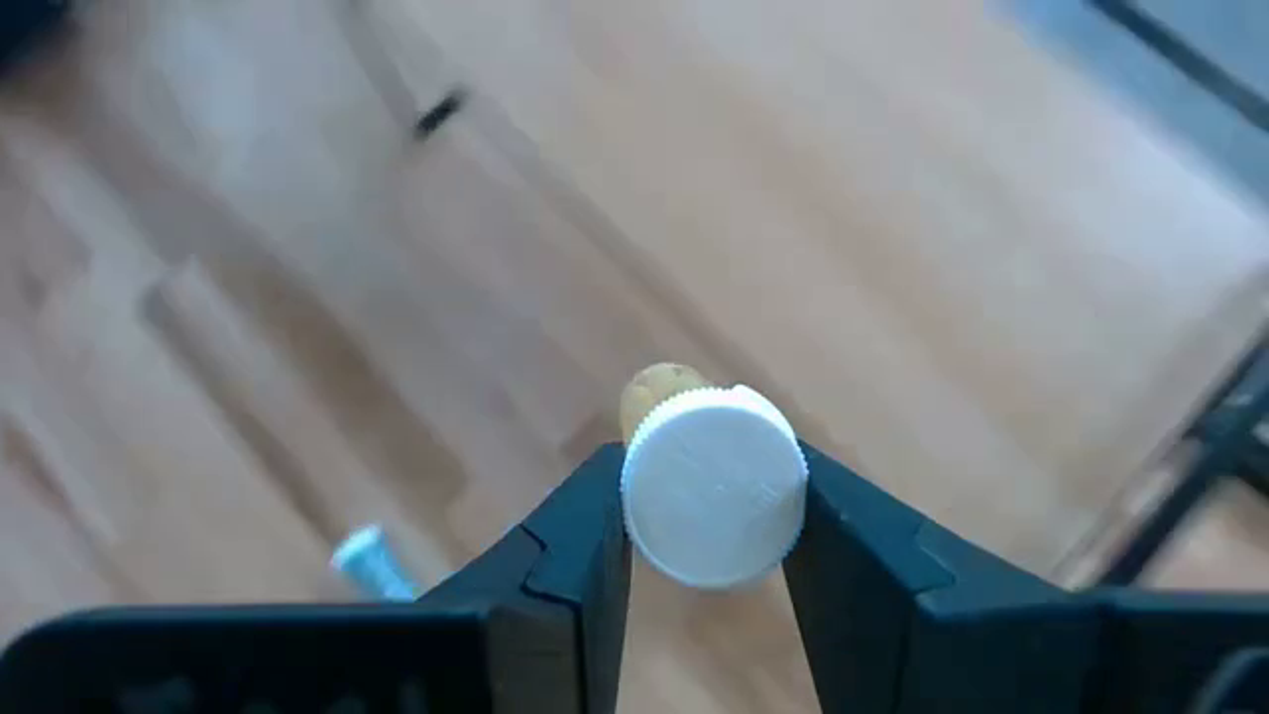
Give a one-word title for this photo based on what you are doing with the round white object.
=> Gripping
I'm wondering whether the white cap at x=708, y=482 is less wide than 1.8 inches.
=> Yes.
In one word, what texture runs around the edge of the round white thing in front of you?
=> Ridged
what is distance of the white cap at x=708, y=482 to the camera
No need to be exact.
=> ~3 inches.
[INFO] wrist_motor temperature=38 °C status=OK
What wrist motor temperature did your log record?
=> 38 °C
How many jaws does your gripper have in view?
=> There are two gripper jaws in view.
